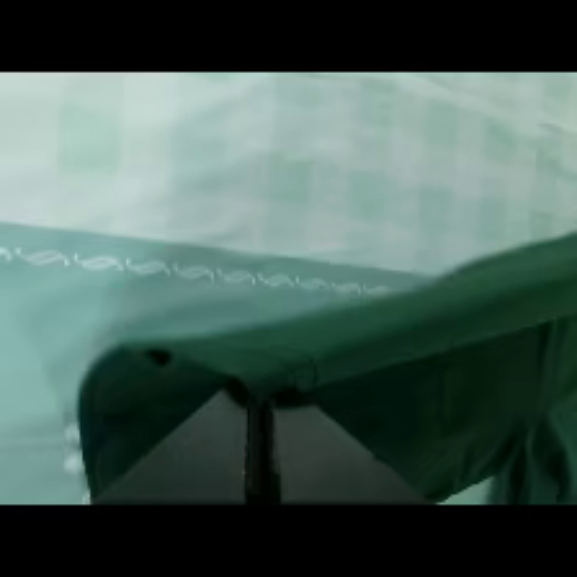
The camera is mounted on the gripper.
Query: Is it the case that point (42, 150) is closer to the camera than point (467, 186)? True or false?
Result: true
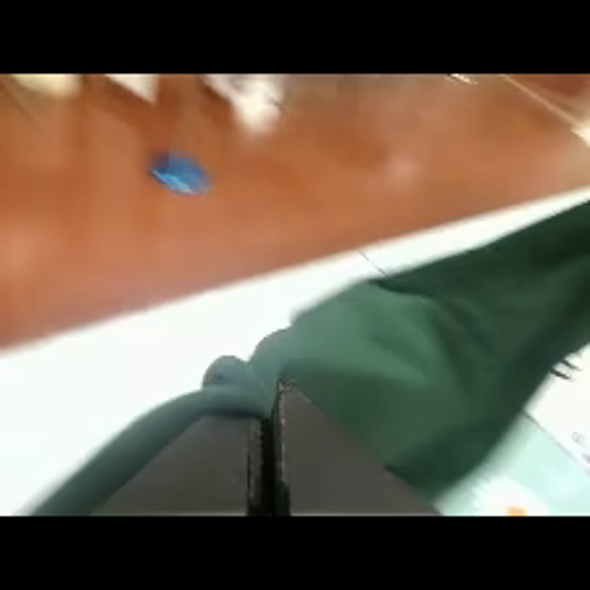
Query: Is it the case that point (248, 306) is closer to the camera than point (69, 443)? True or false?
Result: false
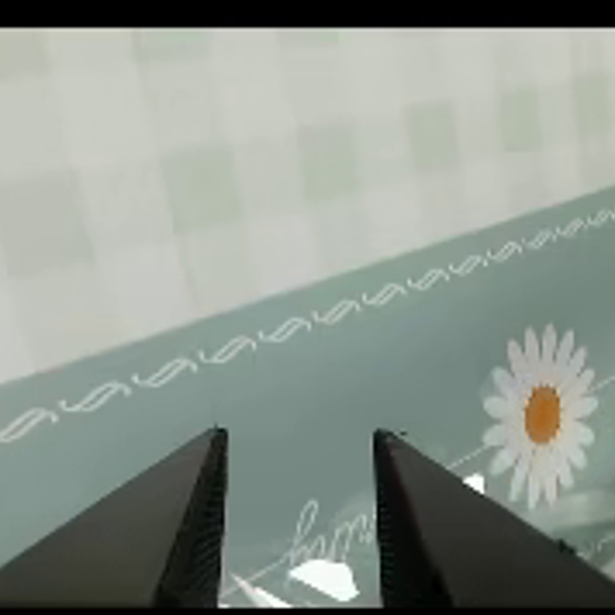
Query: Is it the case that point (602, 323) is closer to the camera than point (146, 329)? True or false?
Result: false
